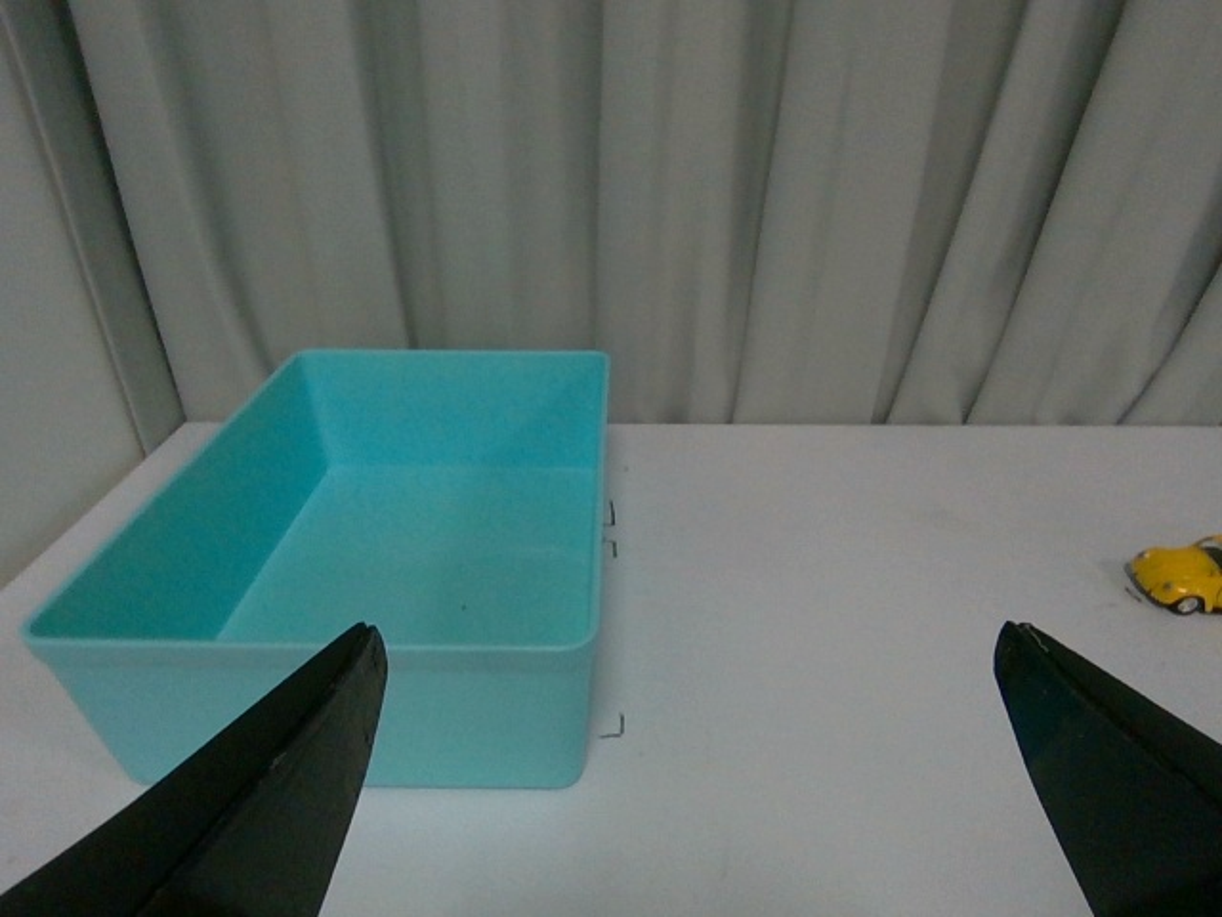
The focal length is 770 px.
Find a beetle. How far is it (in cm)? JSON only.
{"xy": [1179, 575], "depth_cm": 47.8}
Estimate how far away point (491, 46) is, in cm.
50.2
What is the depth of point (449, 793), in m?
0.370
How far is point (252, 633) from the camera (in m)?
0.461
